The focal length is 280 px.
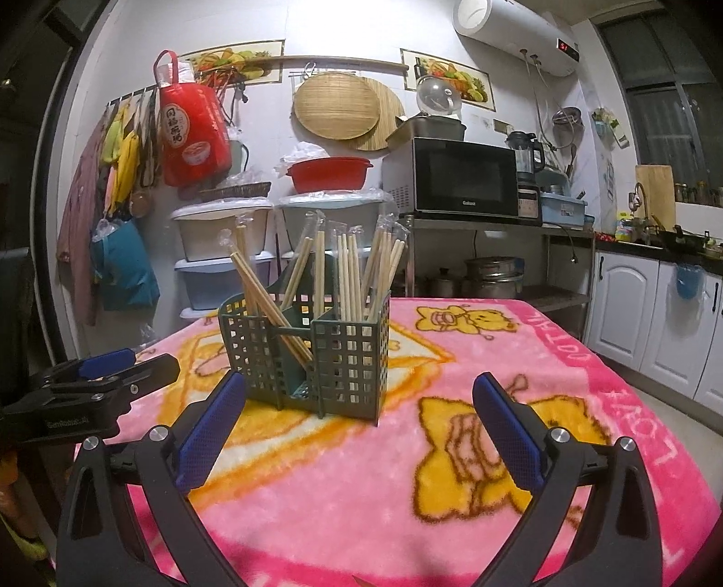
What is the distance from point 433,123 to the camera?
825 mm

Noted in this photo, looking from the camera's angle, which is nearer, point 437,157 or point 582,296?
point 437,157

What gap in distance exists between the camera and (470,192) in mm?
857

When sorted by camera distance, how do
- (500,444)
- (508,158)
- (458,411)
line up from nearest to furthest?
(500,444), (458,411), (508,158)

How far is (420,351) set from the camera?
41.7 cm

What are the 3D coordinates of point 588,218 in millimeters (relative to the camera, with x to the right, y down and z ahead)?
(1303, -433, 1177)

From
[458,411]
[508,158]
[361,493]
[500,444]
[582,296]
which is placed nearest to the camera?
[500,444]

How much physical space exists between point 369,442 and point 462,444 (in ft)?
0.279

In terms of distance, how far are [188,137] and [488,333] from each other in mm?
1069

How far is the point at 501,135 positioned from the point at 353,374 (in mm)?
1640

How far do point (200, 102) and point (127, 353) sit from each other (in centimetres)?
96.8

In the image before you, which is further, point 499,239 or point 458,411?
point 499,239

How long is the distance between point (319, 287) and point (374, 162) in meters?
1.028

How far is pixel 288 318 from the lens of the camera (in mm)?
303

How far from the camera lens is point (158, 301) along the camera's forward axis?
1004 millimetres

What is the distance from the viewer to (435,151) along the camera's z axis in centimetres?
82.6

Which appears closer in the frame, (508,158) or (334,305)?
(334,305)

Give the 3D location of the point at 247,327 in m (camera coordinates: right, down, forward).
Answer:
(-0.117, 0.035, 0.271)

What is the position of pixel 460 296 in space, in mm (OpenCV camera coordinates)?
(432, 13, 1181)

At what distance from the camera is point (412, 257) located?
33.93 inches

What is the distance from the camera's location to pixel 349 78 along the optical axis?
101.5 cm

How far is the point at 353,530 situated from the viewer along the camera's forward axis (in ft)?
0.453

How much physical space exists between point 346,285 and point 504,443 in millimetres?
237
